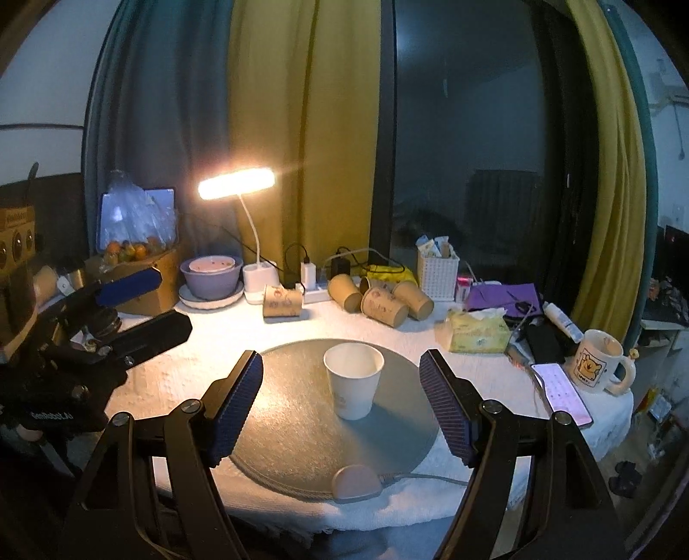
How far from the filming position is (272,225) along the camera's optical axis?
0.64 metres

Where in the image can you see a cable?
(355, 483)

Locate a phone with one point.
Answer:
[562,392]

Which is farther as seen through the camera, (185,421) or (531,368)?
(531,368)

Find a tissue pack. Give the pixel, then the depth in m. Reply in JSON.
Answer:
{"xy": [476, 330], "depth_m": 0.427}

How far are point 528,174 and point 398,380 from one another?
1052 mm

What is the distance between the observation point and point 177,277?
58.3 centimetres

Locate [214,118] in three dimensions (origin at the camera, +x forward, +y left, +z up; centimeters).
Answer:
(49.4, 30.9, 40.4)

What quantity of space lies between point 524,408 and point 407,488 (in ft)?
0.73

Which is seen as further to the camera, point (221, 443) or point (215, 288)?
point (215, 288)

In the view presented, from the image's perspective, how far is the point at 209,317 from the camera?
20.76 inches

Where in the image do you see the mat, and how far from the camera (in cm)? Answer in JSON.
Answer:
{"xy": [293, 431], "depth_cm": 28.6}

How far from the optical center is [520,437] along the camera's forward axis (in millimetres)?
60

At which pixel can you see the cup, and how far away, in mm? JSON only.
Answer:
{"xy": [353, 381], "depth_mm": 276}

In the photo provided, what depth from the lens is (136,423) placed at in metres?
0.06

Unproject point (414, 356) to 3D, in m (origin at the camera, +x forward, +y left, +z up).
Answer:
(0.444, -0.129, -0.128)

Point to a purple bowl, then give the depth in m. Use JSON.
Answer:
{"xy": [211, 276], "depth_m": 0.560}

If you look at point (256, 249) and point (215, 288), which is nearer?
point (215, 288)

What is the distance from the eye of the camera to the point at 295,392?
0.35 m

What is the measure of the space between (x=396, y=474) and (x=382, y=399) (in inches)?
4.89

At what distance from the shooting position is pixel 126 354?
2.65 inches

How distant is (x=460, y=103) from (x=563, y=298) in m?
0.92

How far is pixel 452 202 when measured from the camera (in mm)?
853
